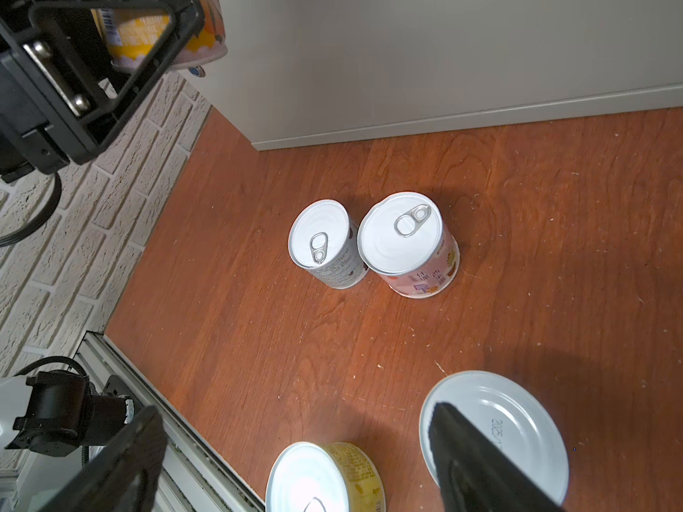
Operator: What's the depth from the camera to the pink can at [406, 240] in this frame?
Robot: 269 mm.
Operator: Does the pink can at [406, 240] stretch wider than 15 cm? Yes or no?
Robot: No.
